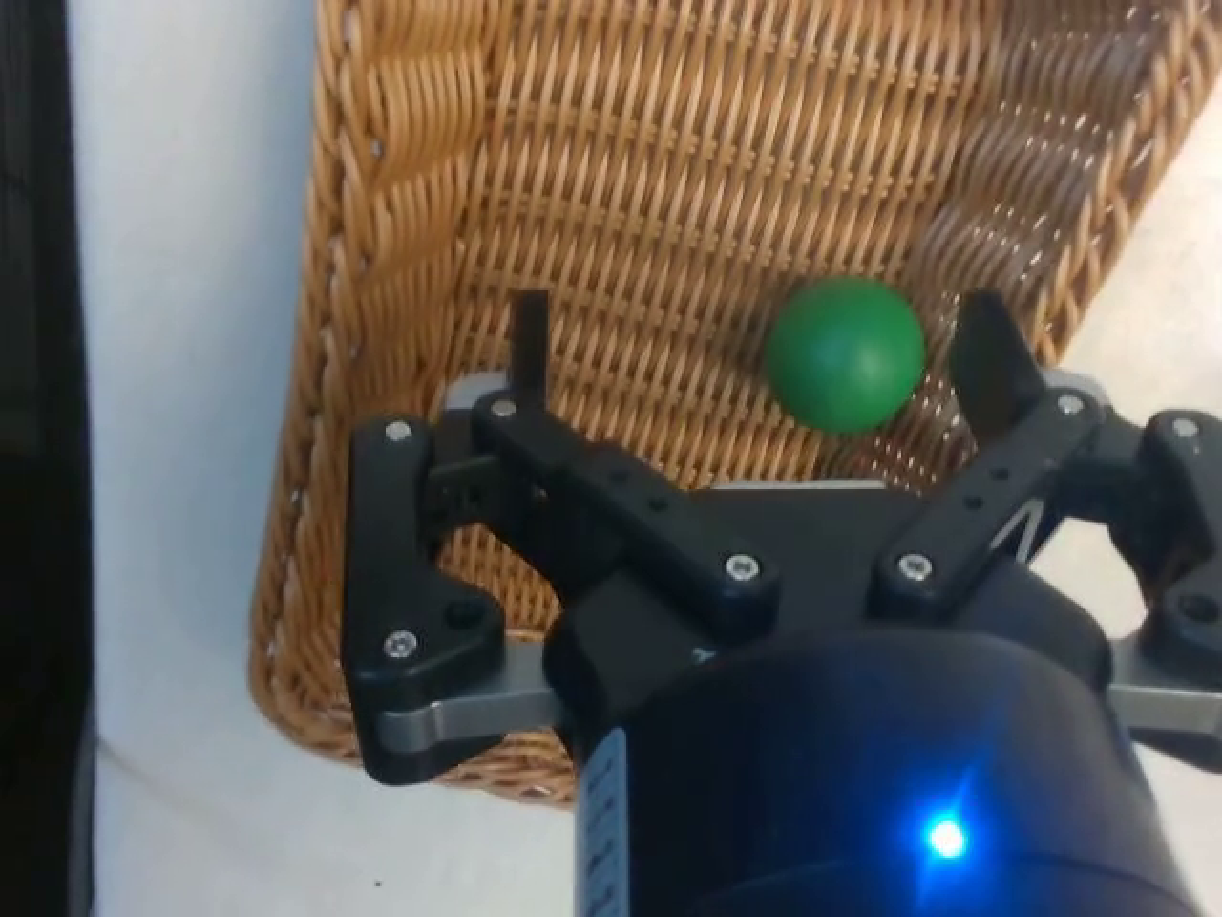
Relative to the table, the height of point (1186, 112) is 66 millimeters.
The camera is 328 millimeters above the table.
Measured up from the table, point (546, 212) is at 16 millimeters.
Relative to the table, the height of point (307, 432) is 62 millimeters.
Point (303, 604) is 59 millimeters above the table.
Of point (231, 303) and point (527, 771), point (527, 771) is higher.
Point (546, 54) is 16 millimeters above the table.
